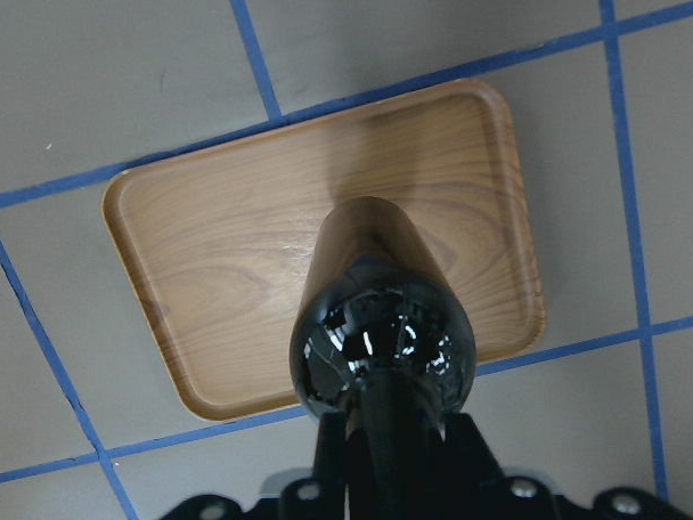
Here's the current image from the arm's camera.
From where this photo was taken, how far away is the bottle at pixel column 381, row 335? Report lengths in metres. approximately 0.181 m
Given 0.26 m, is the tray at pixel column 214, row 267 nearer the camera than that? no
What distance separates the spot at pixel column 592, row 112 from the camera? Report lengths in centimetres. approximately 38.1 cm
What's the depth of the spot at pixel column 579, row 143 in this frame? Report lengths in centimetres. approximately 38.9 cm
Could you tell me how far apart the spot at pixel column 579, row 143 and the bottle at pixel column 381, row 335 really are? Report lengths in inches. approximately 11.2 in
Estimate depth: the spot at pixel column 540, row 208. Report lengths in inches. approximately 15.9 in
